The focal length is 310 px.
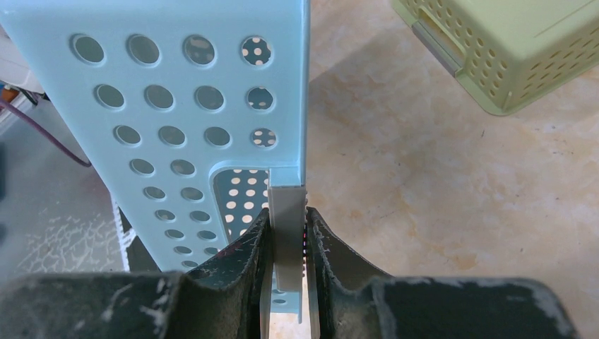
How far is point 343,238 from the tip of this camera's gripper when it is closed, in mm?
198

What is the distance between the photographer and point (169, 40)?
3.75 inches

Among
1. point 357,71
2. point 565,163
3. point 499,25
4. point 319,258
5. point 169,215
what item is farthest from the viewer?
point 357,71

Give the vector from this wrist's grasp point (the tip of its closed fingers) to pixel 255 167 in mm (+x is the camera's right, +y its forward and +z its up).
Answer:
(-14, -22, 22)

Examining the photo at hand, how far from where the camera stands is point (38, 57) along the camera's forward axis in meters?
0.096

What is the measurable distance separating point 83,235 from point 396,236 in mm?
503

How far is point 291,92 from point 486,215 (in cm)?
25.9

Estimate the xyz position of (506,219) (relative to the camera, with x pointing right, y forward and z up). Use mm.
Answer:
(188, 275, -43)

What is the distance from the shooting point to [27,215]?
593 millimetres

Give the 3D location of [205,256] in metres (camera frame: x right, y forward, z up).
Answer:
(-0.054, 0.175, -0.049)

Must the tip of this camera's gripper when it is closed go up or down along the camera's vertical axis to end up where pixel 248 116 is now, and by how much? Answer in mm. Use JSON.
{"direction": "up", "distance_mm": 41}

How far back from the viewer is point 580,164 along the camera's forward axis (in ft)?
0.860

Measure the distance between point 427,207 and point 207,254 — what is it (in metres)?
0.224

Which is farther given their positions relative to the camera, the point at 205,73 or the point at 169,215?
the point at 169,215

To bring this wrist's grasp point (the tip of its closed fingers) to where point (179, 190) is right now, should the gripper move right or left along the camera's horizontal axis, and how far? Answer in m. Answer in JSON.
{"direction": "left", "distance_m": 0.051}

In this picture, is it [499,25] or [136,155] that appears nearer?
[136,155]

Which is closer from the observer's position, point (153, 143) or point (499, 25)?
point (153, 143)

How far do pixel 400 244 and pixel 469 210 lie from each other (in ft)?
0.236

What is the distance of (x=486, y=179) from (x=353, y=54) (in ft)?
0.693

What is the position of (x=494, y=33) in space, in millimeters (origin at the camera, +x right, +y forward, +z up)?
(154, 239, 110)

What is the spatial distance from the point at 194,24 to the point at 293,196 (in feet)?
0.221

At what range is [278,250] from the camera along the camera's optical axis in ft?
0.427

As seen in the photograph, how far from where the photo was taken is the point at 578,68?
0.274 m

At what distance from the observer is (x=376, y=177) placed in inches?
13.14

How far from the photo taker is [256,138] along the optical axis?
0.410ft

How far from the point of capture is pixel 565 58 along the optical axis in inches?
9.75

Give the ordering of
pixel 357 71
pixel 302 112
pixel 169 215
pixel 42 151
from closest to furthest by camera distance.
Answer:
pixel 302 112
pixel 169 215
pixel 357 71
pixel 42 151
